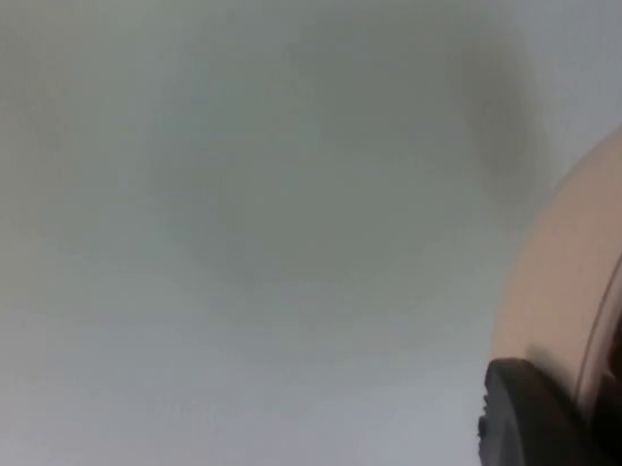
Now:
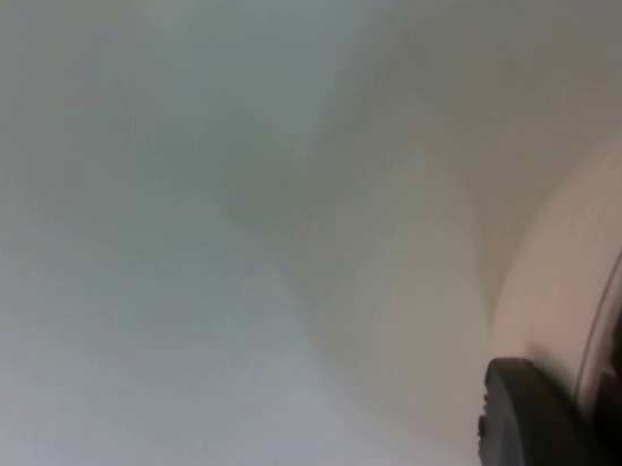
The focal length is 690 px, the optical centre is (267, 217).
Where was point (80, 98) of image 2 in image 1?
[90, 156]
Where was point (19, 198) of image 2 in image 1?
[54, 216]
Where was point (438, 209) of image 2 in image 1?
[314, 218]
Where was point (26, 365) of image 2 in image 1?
[57, 321]
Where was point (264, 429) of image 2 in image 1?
[208, 363]
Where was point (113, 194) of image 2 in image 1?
[110, 213]
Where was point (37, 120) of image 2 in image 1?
[65, 169]
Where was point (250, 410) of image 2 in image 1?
[198, 350]
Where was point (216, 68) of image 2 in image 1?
[171, 136]
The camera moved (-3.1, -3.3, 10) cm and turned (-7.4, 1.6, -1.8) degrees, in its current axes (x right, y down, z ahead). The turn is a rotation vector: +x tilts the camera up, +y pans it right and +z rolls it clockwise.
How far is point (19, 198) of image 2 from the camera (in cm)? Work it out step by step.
Match in image 1: (54, 216)
Lens distortion: small
Corrected for the turn = (54, 216) rotated by (7.4, -1.6, 1.8) degrees = (32, 119)
Shift in y = 119 − 198 = -79 px
Pixels from centre = 119 − 217 = -98 px
Depth = (focal length × move down − pixels from centre × move ahead) / shift = (690 × (-3.3) − (-98) × 10) / (-79) = (-2277 − (-980)) / (-79) = -1297 / (-79) = 16.4 cm
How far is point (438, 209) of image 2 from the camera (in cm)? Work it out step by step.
Match in image 1: (314, 218)
Lens distortion: small
Corrected for the turn = (314, 218) rotated by (7.4, -1.6, 1.8) degrees = (296, 130)
Shift in x = 296 − 438 = -142 px
Pixels from centre = 296 − 267 = 29 px
Depth = (focal length × move right − pixels from centre × move ahead) / shift = (690 × (-3.1) − 29 × 10) / (-142) = (-2139 − 290) / (-142) = -2429 / (-142) = 17.1 cm
